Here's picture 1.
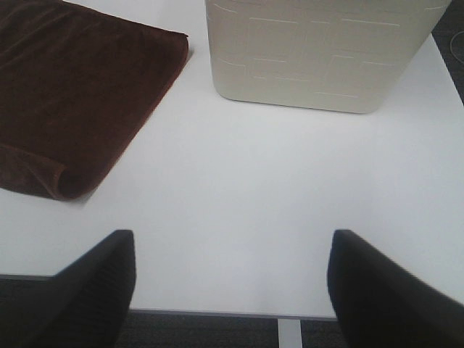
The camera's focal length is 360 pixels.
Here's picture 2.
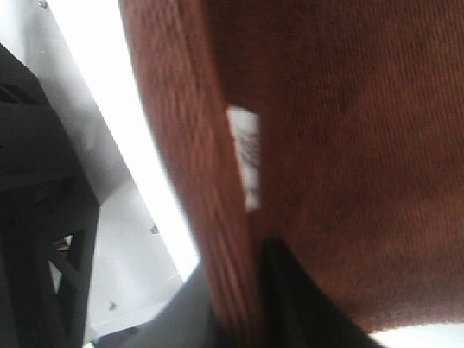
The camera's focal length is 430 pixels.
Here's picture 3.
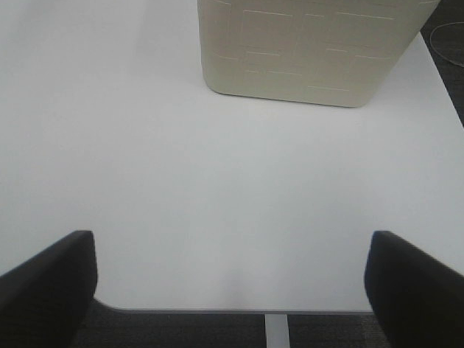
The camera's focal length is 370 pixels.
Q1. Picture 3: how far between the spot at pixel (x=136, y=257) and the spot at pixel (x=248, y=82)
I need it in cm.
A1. 21.5 cm

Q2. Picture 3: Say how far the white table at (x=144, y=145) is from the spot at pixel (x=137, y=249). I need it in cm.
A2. 11.4 cm

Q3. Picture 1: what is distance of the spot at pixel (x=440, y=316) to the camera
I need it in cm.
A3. 7.1 cm

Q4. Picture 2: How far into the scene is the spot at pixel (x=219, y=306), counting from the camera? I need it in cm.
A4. 8.5 cm

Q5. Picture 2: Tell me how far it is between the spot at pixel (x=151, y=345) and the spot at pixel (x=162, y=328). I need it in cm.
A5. 0.6 cm

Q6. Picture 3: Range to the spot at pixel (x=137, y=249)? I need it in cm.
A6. 31.1 cm

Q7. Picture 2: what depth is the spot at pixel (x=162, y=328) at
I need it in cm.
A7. 7.7 cm

